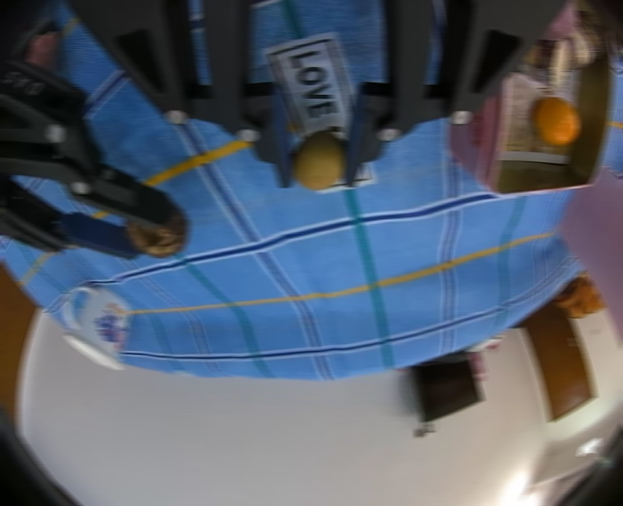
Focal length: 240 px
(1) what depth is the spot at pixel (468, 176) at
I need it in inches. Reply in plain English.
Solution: Approximately 5.8 inches.
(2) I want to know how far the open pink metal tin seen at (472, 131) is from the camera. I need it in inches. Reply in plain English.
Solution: 3.9 inches, roughly.
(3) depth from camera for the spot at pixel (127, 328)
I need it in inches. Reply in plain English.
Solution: It's 11.1 inches away.
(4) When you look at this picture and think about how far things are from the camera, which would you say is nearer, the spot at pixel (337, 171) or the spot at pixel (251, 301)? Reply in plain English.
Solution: the spot at pixel (337, 171)
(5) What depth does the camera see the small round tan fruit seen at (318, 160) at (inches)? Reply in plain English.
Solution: Looks like 3.9 inches.
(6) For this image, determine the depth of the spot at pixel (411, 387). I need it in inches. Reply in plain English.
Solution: Roughly 53.1 inches from the viewpoint.
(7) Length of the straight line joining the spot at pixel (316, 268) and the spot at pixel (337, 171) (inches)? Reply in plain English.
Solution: The distance is about 4.6 inches.
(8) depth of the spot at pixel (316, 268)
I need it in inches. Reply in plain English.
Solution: 8.1 inches from the camera.
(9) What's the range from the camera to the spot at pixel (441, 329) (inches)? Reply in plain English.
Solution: 9.2 inches from the camera.
